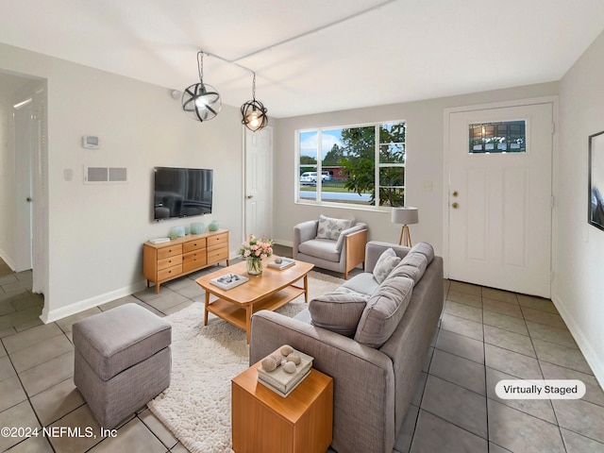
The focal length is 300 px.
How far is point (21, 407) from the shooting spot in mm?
1884

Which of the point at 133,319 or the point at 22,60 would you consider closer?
the point at 133,319

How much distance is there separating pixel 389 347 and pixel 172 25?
267cm

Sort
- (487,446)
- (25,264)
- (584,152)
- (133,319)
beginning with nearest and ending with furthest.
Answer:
1. (487,446)
2. (133,319)
3. (584,152)
4. (25,264)

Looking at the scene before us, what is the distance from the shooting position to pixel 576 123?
283cm

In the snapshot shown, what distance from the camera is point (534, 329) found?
114 inches

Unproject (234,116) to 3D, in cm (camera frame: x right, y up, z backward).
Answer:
(-111, 181, -495)

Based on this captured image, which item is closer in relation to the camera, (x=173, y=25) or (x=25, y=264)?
(x=173, y=25)

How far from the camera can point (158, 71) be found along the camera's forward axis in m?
3.27

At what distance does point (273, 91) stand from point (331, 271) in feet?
8.85

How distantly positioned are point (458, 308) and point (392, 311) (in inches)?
88.7

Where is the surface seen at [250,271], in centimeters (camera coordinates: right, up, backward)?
(-53, -46, -310)

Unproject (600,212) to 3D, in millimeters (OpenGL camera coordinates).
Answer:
(2190, 100, -2205)

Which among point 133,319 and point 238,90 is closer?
point 133,319

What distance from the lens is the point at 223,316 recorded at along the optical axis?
8.94 ft

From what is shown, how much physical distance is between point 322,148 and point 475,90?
100 inches

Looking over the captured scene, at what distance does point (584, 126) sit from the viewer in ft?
8.54

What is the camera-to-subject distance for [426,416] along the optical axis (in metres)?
1.85

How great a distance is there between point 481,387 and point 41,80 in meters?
4.62

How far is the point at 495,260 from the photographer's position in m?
3.91

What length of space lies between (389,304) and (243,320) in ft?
4.93

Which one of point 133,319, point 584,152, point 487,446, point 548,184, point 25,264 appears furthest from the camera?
point 25,264

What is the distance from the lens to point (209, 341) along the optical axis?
262 cm
